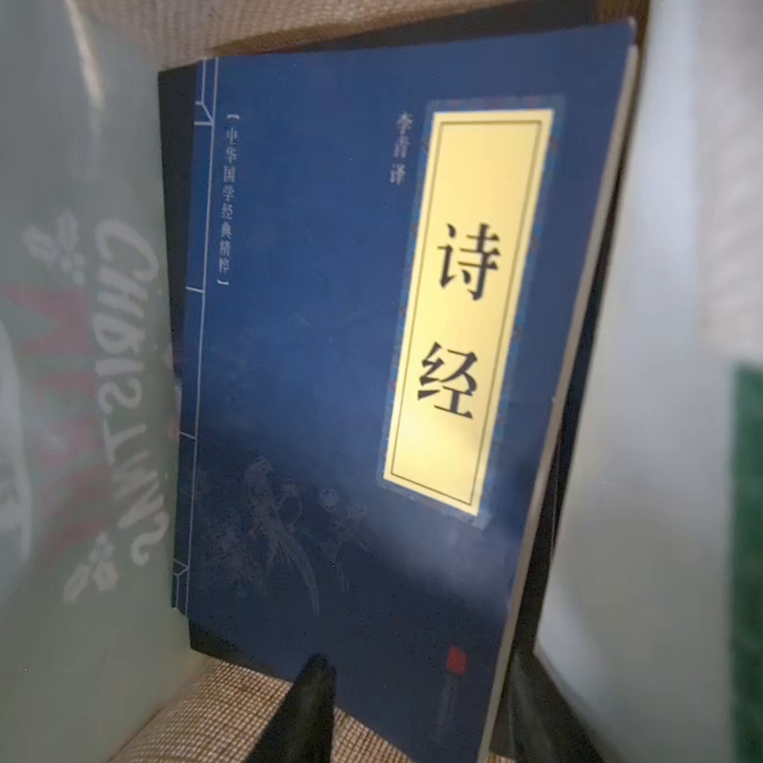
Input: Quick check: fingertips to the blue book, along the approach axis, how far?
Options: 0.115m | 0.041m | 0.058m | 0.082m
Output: 0.058m
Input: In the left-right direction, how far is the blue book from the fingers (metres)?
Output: Left by 0.008m
